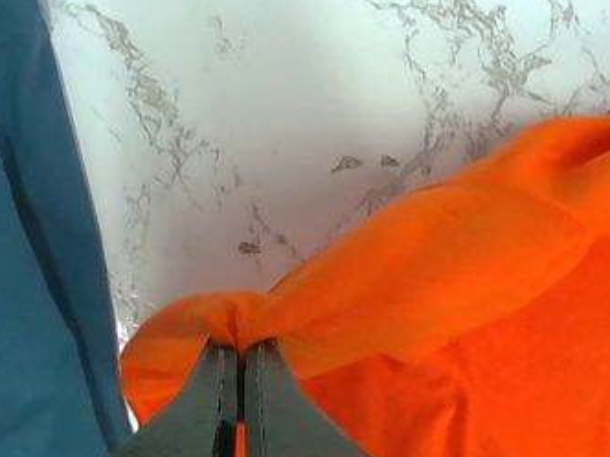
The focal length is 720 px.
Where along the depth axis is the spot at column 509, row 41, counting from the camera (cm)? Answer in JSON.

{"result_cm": 36.7}

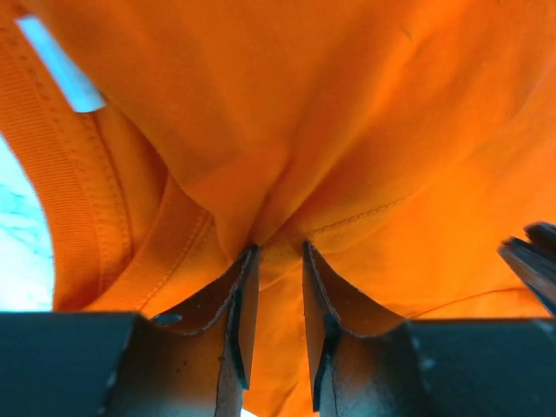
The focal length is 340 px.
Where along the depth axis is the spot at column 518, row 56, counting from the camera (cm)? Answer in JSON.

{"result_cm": 11.0}

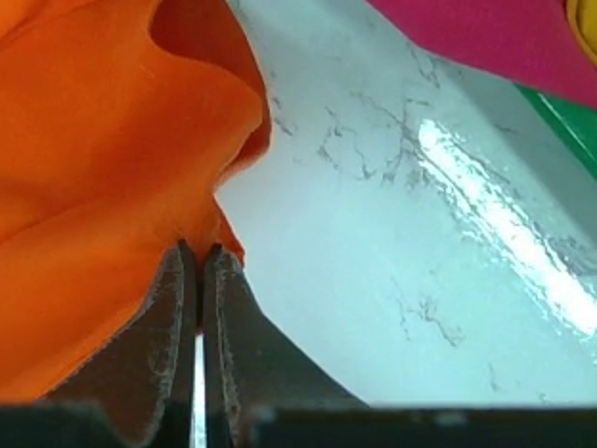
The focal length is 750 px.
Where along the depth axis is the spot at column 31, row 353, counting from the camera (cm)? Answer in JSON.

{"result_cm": 26.7}

